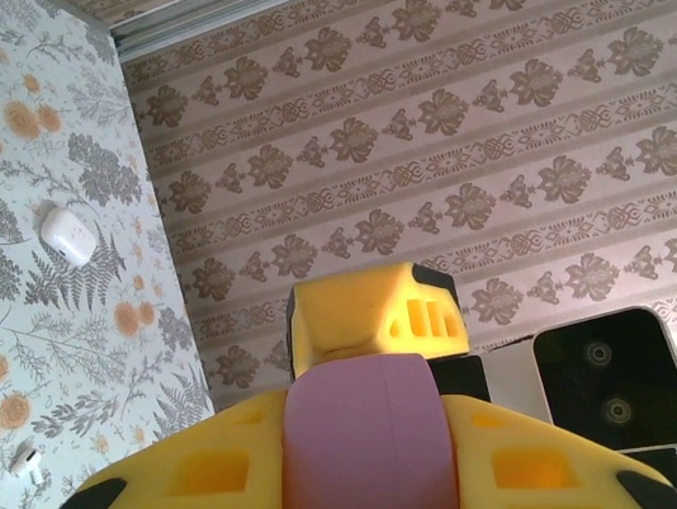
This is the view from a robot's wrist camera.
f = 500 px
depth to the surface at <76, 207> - 55.6 centimeters.
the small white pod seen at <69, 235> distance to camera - 50.7 centimeters.
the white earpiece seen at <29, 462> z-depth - 41.9 centimeters.
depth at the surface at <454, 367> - 17.3 centimeters.
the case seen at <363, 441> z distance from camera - 7.0 centimeters.
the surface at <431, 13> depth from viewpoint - 69.4 centimeters.
